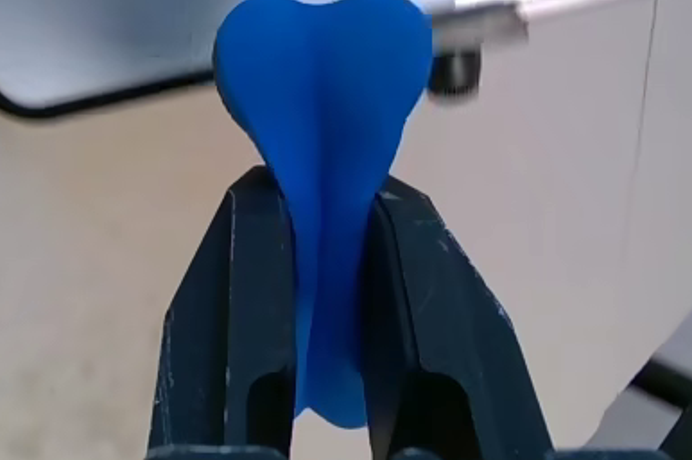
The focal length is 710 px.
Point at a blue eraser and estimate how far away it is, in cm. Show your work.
Position in the image: (323, 81)
Endpoints: (323, 4), (323, 417)
Apparent span = 417 - 4 = 413 px
Physical span ≈ 6.4 cm
Distance from the camera = focal length * physical span / apparent span = 710 * 6.4 / 413 = 11.0 cm
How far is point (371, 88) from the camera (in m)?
0.10
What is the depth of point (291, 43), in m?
0.10
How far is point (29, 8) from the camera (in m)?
0.15
